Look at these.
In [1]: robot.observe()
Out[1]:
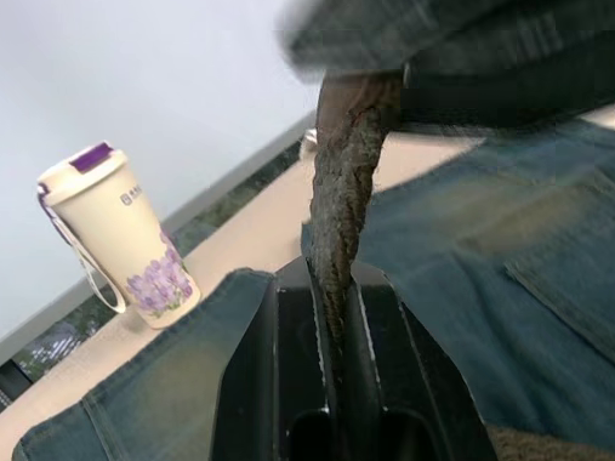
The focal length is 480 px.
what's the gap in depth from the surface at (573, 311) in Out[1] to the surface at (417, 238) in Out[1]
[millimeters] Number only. 131
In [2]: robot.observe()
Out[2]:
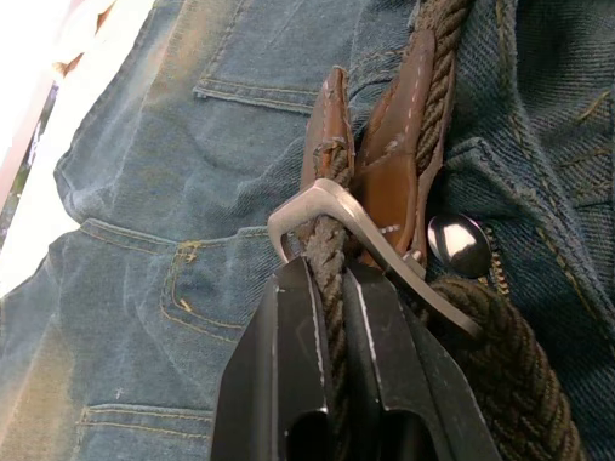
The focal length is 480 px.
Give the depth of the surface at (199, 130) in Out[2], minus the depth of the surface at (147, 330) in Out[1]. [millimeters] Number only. -204
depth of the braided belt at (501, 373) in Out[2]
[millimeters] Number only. 82
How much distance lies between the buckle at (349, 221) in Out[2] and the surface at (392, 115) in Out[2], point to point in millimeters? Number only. 30
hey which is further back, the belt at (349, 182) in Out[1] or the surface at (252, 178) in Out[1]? surface at (252, 178) in Out[1]
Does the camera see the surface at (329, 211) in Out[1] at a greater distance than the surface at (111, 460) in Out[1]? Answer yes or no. No.
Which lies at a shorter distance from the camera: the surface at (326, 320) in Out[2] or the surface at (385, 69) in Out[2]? surface at (326, 320) in Out[2]
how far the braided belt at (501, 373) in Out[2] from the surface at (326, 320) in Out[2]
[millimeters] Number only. 32
